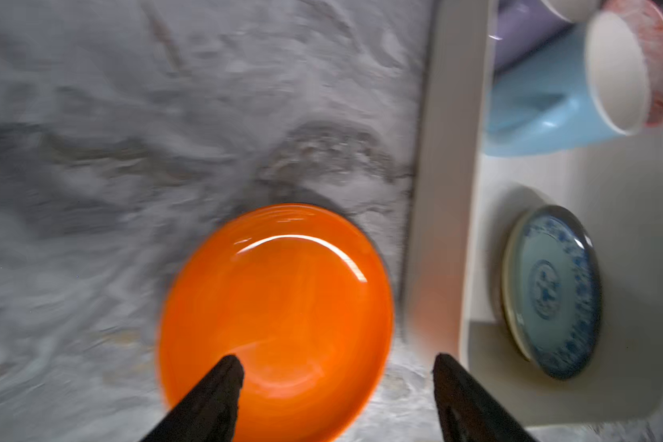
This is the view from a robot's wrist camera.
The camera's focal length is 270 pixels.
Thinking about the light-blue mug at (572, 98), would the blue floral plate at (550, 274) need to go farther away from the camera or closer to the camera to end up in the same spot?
closer
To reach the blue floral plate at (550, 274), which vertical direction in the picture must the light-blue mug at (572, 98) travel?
down
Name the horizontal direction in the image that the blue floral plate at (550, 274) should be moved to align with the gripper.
left
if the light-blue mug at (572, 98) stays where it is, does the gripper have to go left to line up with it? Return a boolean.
false
